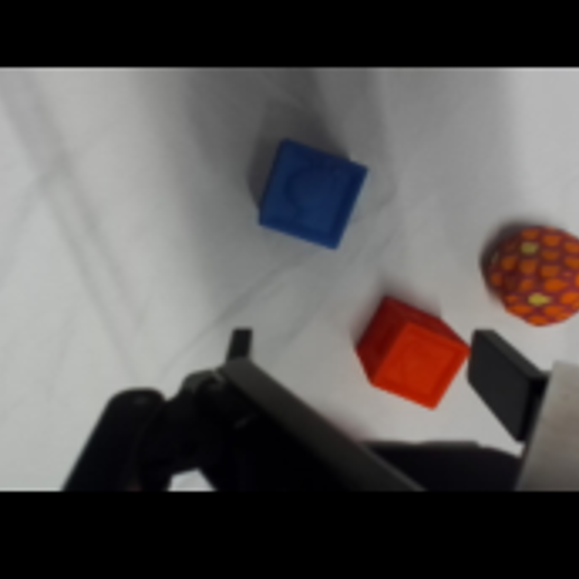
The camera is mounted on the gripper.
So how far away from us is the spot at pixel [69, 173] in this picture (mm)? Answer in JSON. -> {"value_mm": 292}
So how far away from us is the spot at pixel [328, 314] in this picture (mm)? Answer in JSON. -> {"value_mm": 337}
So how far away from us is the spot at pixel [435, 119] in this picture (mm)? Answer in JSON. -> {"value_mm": 297}
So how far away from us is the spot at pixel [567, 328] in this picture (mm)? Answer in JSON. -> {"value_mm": 354}
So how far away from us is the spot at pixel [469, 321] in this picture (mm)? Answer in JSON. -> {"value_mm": 346}
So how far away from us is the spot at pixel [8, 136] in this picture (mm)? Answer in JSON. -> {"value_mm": 282}
